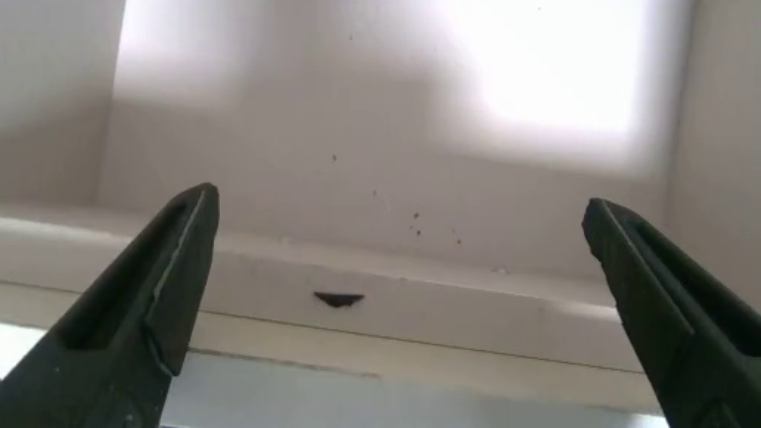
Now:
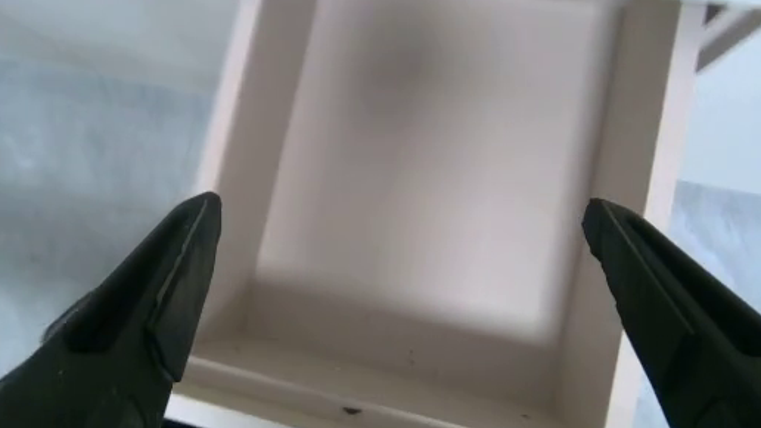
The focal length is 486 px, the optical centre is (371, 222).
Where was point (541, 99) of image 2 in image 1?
out of view
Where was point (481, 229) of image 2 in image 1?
[488, 155]
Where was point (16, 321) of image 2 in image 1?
out of view
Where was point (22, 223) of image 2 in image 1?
out of view
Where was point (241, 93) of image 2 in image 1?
out of view
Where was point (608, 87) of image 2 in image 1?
out of view
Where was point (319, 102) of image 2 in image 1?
out of view
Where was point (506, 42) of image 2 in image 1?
out of view
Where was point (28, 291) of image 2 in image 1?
out of view
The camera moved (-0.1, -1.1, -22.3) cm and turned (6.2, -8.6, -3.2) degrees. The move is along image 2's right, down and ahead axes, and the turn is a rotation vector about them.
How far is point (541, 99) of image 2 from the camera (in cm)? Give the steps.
Same point in image 1: out of view, so can't triangulate
Estimated depth: about 48.8 cm
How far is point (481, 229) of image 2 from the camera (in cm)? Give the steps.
Same point in image 1: (488, 155)
Lens distortion: small
Without the rotation = (488, 155) rotated by (-6.2, 8.6, 3.2) degrees = (570, 215)
Disparity in x = 570 - 481 = 89 px
Pixels from centre = 570 - 371 = 199 px
Depth = (focal length * move right - pixels from centre * move ahead) / disparity = (486 * (-0.1) - 199 * (-22.3)) / 89 = (-48.6 - (-4437.7)) / 89 = 4389.1 / 89 = 49.3 cm
